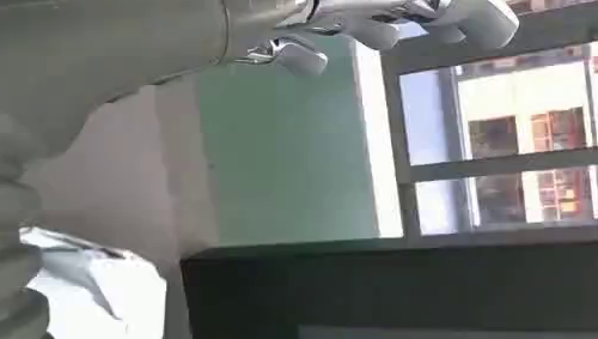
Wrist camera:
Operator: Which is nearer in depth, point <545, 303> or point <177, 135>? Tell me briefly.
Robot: Point <545, 303> is the nearer one.
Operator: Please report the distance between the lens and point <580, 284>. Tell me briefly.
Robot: 0.206 m, roughly.
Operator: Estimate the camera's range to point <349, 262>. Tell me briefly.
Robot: The depth is 0.272 m.
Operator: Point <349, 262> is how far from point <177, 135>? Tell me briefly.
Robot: 0.149 m or so.
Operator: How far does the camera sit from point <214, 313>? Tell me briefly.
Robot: 0.329 m from the camera.
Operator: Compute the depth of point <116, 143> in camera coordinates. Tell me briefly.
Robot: The camera is 0.310 m from point <116, 143>.
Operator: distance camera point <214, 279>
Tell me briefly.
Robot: Estimated at 0.327 m.
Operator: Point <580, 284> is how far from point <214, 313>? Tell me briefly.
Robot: It's about 0.216 m.
